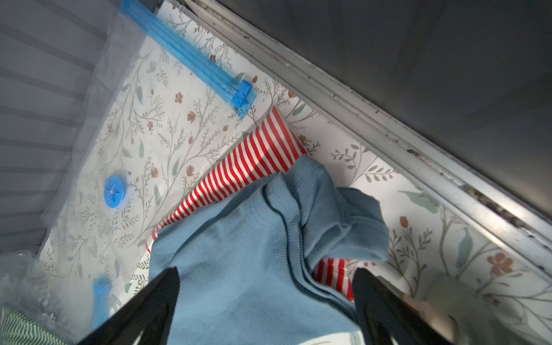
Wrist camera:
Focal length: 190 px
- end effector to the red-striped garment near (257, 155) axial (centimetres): 13.5
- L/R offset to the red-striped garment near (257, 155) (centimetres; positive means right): -1.3
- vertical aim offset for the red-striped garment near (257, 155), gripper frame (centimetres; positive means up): 0.6
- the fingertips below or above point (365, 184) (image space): below
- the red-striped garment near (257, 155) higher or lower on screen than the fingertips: higher
